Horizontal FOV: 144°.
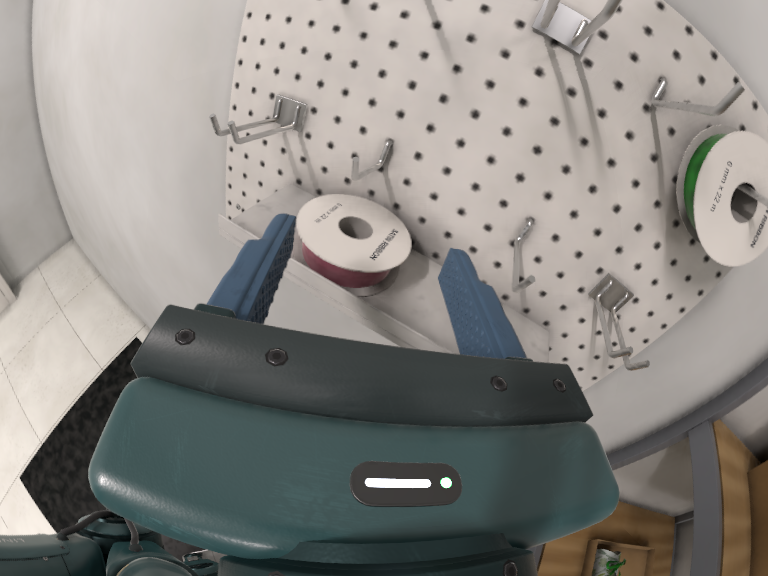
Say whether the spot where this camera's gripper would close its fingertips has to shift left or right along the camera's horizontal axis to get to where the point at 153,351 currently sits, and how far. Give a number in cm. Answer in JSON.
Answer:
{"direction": "left", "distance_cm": 4.0}

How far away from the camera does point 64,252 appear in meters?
1.131

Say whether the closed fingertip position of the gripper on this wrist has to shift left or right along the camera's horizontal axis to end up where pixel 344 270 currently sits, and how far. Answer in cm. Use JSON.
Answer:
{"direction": "left", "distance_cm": 2.1}

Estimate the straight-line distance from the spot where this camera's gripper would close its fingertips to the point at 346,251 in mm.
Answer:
59

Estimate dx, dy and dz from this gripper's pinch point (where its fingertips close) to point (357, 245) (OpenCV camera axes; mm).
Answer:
(-12, -10, 63)

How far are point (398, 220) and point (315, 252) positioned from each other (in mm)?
86

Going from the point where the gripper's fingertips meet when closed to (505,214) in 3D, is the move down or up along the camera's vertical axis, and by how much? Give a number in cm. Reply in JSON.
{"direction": "up", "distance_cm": 3.8}

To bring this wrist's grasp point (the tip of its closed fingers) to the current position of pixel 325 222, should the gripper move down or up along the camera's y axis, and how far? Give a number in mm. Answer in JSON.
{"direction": "up", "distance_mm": 29}

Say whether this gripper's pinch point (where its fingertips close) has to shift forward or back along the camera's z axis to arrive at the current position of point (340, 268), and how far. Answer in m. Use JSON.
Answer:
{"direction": "forward", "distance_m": 0.056}

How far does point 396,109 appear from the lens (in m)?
0.206

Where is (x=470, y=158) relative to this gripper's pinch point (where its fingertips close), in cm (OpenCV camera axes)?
(7.1, -7.6, 5.7)

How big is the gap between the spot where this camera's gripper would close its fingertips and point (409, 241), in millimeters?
92

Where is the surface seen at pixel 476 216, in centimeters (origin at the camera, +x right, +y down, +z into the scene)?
(7.5, -5.8, 23.5)

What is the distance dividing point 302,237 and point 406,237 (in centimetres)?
8.3

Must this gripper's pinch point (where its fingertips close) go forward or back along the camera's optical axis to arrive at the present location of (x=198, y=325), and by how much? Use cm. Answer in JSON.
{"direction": "back", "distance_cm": 9.4}

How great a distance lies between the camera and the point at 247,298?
87 mm

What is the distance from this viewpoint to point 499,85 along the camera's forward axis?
0.166 metres

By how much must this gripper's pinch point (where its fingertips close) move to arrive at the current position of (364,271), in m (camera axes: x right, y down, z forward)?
(-0.006, 0.009, 0.049)

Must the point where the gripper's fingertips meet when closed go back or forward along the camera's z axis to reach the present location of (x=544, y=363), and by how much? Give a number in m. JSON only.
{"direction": "back", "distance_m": 0.075}

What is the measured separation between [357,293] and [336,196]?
87 millimetres
